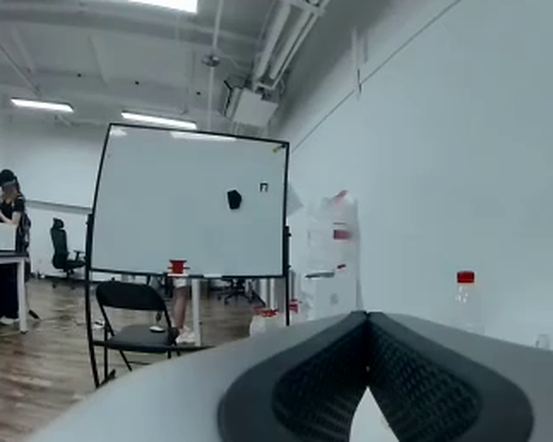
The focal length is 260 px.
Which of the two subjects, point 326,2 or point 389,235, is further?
point 326,2

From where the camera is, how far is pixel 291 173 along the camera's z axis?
115.74 inches

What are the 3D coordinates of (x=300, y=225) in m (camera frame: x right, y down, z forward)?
(0.204, 0.039, 2.280)

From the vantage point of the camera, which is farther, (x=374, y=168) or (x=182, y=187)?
(x=182, y=187)

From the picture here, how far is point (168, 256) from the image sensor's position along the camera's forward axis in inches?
62.29

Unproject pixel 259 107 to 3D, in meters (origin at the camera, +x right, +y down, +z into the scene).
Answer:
(-0.282, -1.497, 3.332)

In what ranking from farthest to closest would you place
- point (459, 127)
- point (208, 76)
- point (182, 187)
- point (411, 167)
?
point (208, 76)
point (182, 187)
point (411, 167)
point (459, 127)

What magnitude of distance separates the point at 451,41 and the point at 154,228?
1863 mm

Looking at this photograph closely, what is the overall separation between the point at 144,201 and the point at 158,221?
0.149 metres

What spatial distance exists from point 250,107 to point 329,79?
1481mm

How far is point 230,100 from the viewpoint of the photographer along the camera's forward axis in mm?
3338

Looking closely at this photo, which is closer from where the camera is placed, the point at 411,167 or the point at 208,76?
the point at 411,167

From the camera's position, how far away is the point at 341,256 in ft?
5.000

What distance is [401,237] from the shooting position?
1.148 metres

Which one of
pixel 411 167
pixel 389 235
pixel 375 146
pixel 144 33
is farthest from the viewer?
pixel 144 33

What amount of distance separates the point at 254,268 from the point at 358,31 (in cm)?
195.1

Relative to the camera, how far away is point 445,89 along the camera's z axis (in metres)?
0.858

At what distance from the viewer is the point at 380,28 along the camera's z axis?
139.4 cm

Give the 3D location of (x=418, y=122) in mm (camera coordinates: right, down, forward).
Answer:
(654, -472, 1035)

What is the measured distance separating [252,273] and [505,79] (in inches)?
63.68

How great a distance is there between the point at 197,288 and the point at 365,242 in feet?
5.436

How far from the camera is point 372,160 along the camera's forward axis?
1.414 meters

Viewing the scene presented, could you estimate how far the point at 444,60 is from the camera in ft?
2.808
